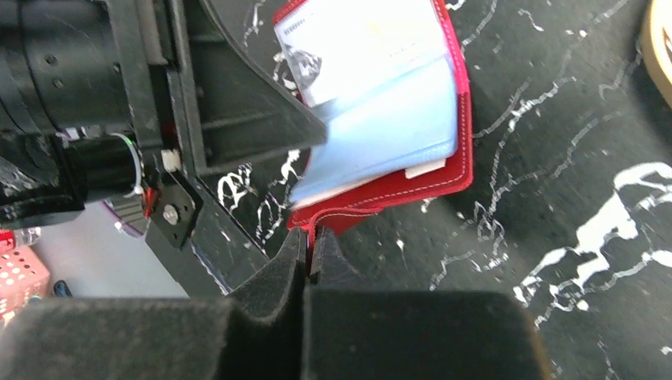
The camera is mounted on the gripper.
Quick one: depth of point x=355, y=32?
A) 1.399m B) 0.393m C) 0.742m D) 0.208m
D) 0.208m
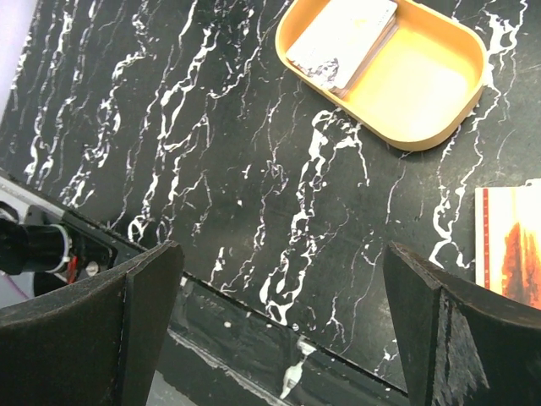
Quick one: depth of point x=29, y=233?
A) 0.469m B) 1.011m
A) 0.469m
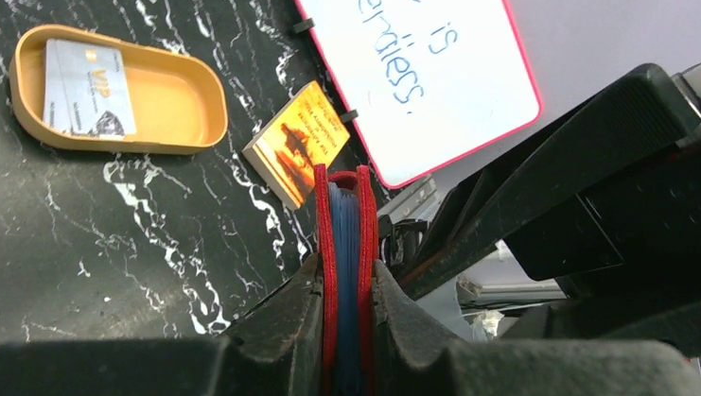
Quick one: depth of point x=416, y=121?
A) 0.680m B) 0.222m C) 0.388m D) 0.127m
A) 0.680m
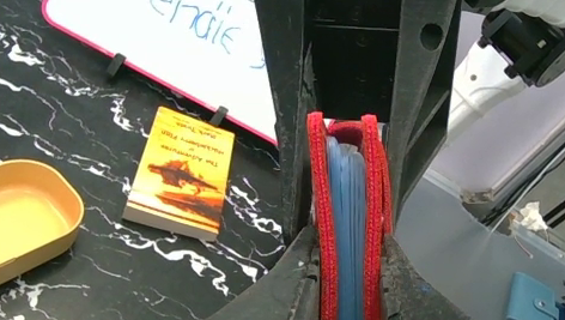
Quick one: depth of point x=426, y=72?
A) 0.182m B) 0.101m C) 0.587m D) 0.327m
A) 0.182m
